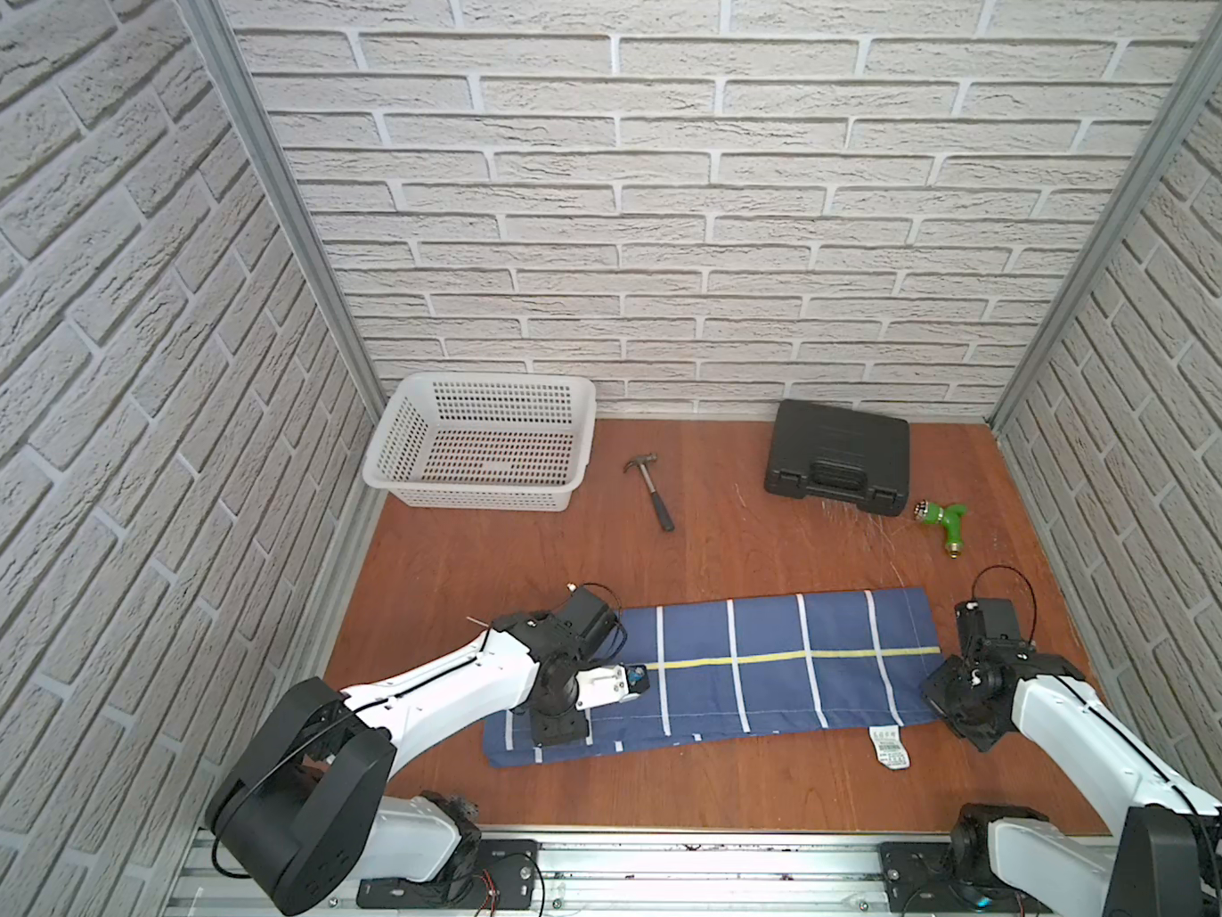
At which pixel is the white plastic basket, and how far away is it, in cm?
(460, 439), 119.0 cm
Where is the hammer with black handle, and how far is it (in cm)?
(643, 462), 115.0 cm
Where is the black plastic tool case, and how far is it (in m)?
(822, 454), 1.114 m
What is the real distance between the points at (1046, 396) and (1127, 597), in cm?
37.6
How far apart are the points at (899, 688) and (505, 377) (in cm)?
82.6
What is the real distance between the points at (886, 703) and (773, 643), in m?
0.170
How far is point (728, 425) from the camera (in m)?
1.223
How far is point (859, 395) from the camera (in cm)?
123.3
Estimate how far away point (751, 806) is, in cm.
81.2
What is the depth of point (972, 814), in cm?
68.8
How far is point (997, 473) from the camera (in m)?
1.160
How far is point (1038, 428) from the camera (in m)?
1.158
